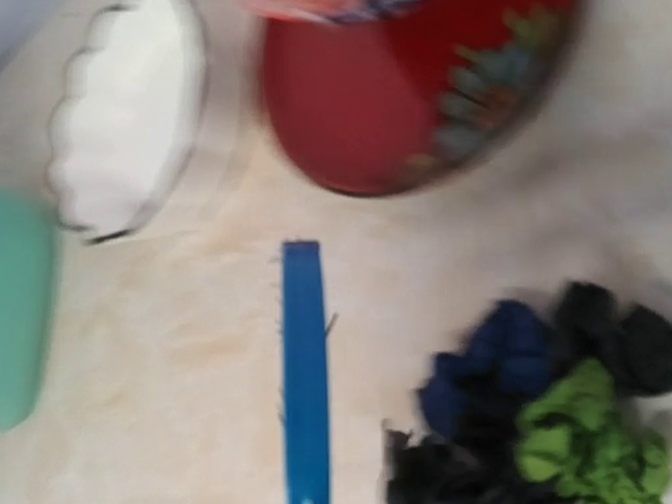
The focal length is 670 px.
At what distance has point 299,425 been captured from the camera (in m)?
0.14

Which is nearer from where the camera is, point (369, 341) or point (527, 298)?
point (527, 298)

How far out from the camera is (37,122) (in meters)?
0.52

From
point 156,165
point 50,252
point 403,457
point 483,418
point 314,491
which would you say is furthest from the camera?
point 50,252

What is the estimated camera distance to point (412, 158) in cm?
24.9

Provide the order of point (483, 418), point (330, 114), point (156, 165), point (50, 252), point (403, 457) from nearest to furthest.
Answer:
point (483, 418) → point (403, 457) → point (330, 114) → point (156, 165) → point (50, 252)

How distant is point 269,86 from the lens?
0.30m

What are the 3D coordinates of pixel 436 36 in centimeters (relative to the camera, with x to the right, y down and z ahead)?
(3.9, -8.4, 25.4)

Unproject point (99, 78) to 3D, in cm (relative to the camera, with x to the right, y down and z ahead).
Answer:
(-14.1, -10.5, 38.4)

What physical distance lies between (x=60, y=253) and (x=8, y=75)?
0.24 m

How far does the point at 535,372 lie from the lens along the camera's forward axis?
0.20 metres

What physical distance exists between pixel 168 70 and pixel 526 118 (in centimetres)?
22.3

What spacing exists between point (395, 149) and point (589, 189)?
0.250 ft

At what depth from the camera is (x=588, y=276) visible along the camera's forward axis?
8.34 inches

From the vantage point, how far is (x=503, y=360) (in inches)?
8.31

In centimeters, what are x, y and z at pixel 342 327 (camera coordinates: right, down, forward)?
(0.3, 3.1, 27.6)

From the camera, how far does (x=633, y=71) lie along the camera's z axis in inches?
8.24

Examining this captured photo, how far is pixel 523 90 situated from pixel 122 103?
26.3 cm

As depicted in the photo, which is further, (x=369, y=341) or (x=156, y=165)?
(x=156, y=165)

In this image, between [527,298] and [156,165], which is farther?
[156,165]

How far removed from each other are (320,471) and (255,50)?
0.723 feet

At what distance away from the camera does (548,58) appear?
21.2cm

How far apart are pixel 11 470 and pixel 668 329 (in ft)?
1.56
